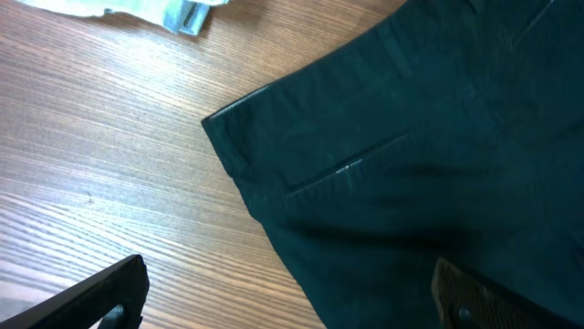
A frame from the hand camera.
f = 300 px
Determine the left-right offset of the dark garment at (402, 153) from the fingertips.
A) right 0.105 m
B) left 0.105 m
A

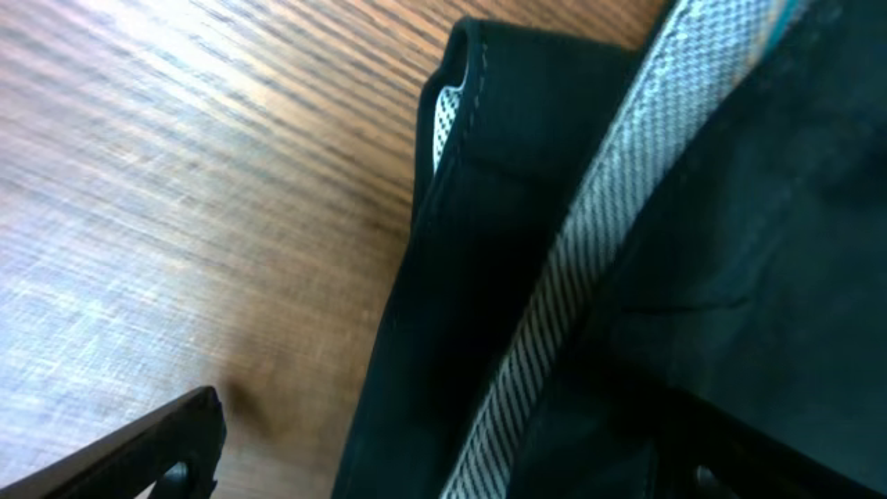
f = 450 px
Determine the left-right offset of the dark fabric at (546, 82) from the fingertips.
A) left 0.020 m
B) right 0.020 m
B

